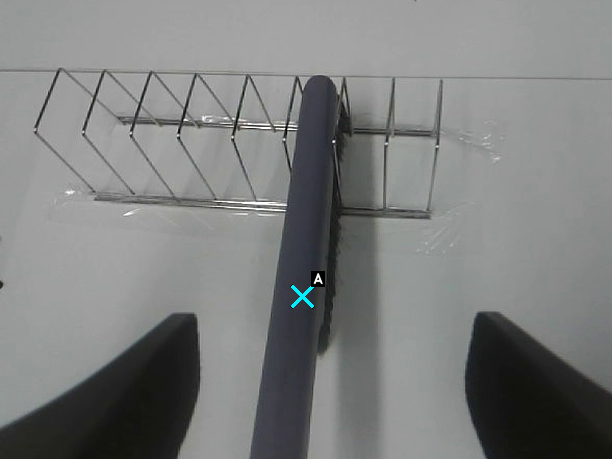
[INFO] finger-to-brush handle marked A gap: 186 millimetres
